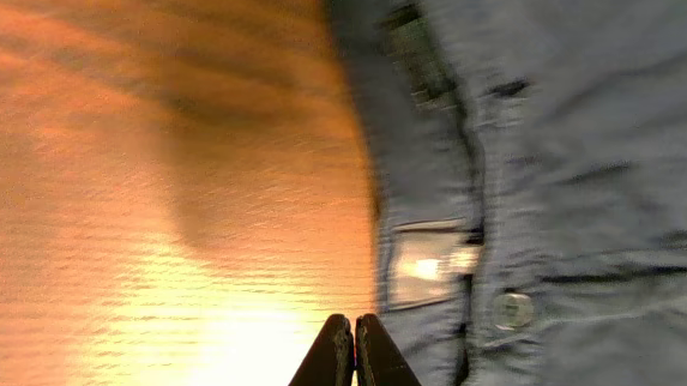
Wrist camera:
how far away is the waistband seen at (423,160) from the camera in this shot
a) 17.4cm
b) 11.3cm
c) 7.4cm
a
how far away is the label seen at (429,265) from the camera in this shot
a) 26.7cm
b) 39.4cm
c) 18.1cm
c
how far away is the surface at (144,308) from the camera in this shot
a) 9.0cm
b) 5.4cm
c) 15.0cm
c
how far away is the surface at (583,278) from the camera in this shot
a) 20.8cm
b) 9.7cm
a
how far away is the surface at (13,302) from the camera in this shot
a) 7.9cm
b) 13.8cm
b
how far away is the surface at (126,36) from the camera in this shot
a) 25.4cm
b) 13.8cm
b
